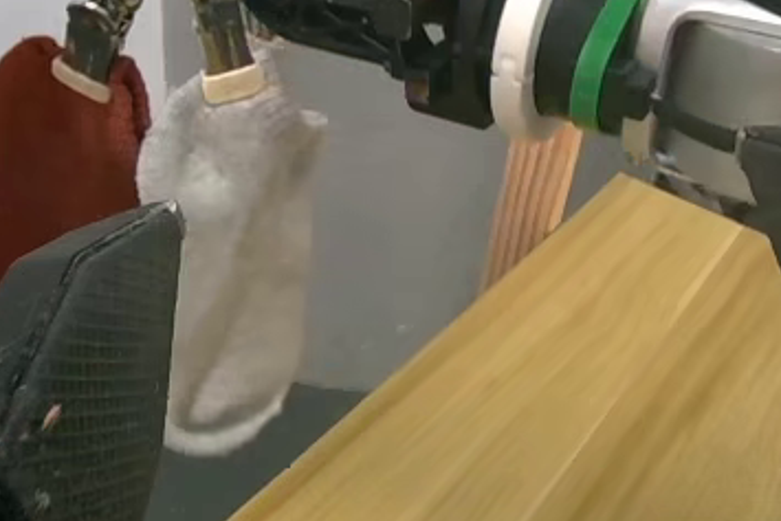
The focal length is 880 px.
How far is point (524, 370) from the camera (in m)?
0.463
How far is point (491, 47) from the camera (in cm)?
24.3
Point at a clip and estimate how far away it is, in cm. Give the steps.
Position in the image: (111, 25)
Edge pixels: (72, 3), (131, 23)
Apparent size = √((131 - 72)² + (23 - 3)²) = 62 px
Real size ≈ 1.9 cm
Depth = focal length × real size / apparent size = 880 × 1.9 / 62 = 27.0 cm
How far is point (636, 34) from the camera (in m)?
0.229
